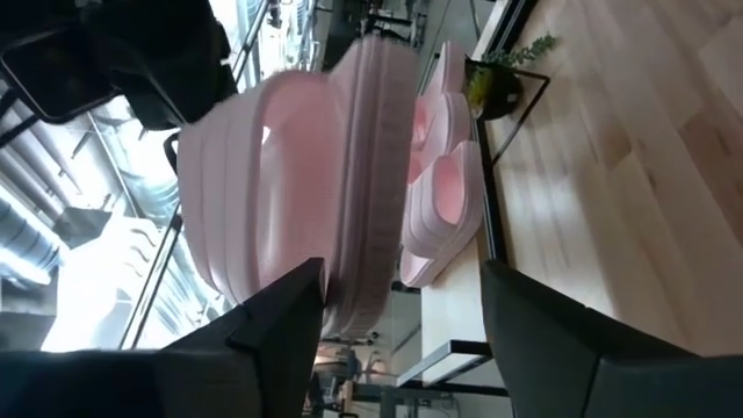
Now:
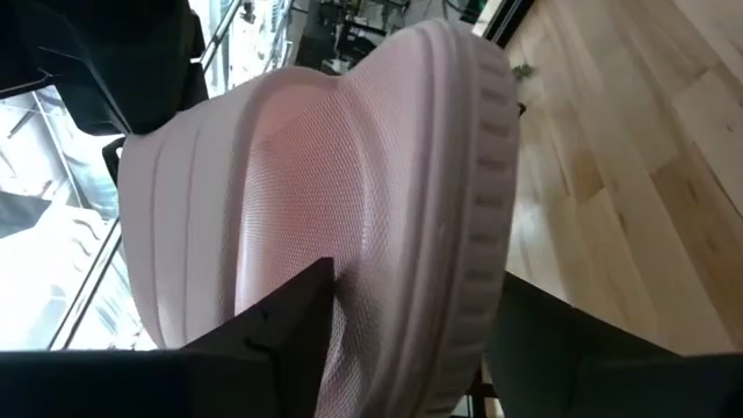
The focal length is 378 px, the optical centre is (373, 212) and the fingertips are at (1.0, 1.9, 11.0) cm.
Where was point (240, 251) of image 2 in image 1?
[265, 225]
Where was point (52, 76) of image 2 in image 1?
[121, 88]
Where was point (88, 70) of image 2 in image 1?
[149, 81]
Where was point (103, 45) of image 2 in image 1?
[156, 60]
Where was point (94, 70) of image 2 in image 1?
[153, 80]
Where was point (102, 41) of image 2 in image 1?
[154, 57]
